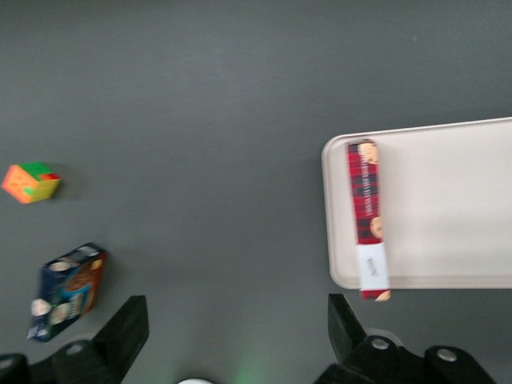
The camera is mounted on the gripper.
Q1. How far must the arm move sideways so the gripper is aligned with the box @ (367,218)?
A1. 16.7 centimetres to the right

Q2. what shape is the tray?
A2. It's a rectangle with rounded corners, partly cut off by the frame.

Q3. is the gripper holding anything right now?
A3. No, nothing held

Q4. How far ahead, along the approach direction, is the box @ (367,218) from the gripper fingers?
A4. 27.0 centimetres

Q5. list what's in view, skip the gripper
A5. puzzle cube, dark blue box, red plaid package, white tray, partial white object at bottom edge

